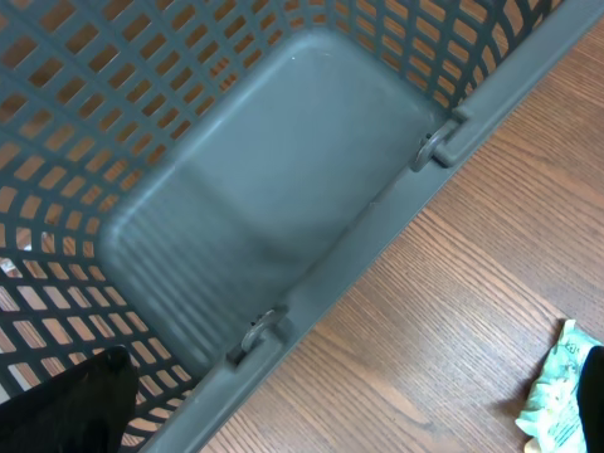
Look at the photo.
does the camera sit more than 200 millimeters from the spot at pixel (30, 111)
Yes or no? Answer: Yes.
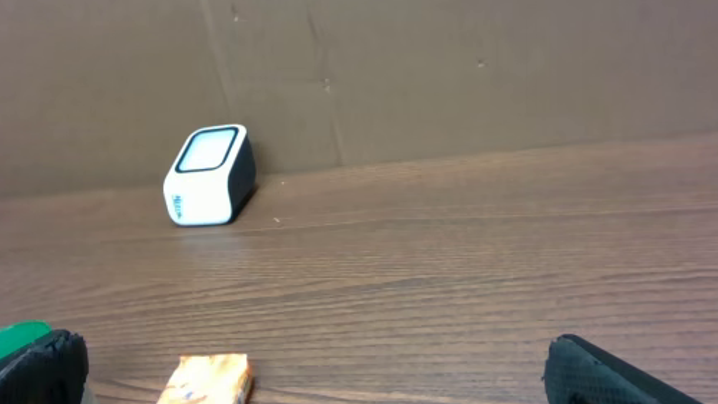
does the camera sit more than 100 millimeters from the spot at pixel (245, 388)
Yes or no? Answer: Yes.
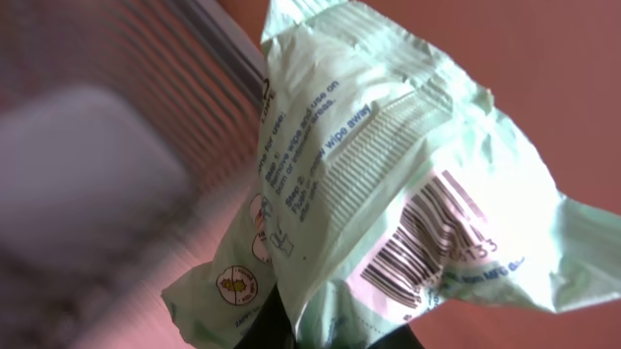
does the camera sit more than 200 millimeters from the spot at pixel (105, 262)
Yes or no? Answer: Yes.
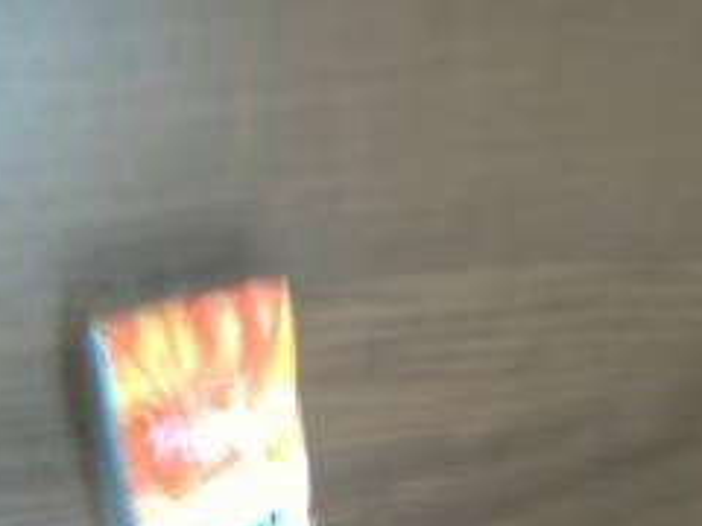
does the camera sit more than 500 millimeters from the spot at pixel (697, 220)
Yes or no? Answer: No.
